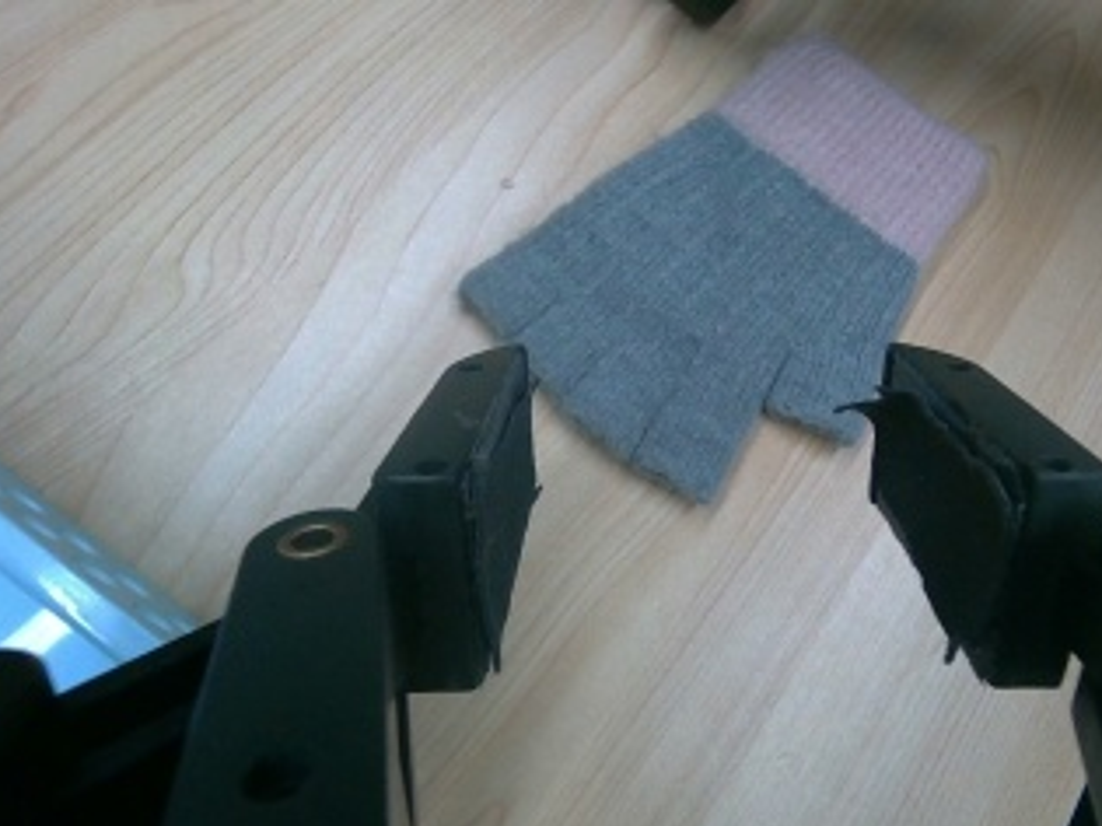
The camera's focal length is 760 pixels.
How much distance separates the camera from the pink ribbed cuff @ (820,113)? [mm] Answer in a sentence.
Relative to the camera, the pink ribbed cuff @ (820,113) sits at a depth of 262 mm.
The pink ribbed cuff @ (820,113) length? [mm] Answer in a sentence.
At full length, the pink ribbed cuff @ (820,113) measures close to 85 mm.
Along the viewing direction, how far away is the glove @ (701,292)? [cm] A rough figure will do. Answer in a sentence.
The estimated depth of the glove @ (701,292) from the camera is 23 cm.
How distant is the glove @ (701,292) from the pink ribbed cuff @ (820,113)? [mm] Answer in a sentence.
The pink ribbed cuff @ (820,113) and the glove @ (701,292) sit about 86 mm from each other.
